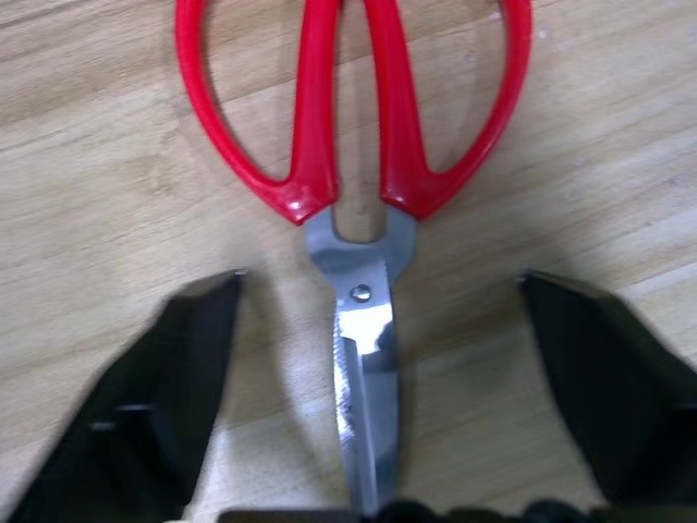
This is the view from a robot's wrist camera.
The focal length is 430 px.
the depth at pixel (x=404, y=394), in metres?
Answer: 0.106 m.
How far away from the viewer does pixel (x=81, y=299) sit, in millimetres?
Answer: 110 mm.
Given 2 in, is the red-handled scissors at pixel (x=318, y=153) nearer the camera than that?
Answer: Nope.
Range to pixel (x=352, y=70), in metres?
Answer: 0.115 m.
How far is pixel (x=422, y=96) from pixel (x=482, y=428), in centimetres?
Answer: 8.6 cm.
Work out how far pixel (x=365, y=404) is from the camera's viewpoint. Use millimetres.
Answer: 101 mm.
